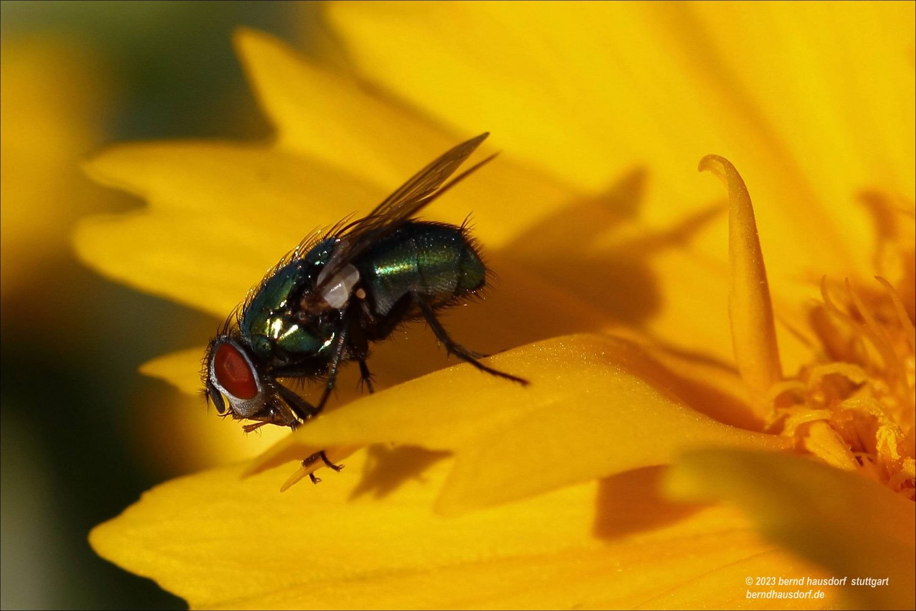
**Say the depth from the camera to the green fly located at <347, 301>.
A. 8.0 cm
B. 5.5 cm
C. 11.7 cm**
B. 5.5 cm

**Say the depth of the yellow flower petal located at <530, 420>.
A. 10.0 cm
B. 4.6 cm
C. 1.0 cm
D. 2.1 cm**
B. 4.6 cm

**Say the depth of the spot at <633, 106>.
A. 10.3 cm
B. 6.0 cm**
B. 6.0 cm

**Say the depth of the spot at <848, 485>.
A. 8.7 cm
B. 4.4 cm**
B. 4.4 cm

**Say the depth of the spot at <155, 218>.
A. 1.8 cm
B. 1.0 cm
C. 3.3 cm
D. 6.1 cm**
D. 6.1 cm

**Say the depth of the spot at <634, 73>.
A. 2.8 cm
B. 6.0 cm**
B. 6.0 cm

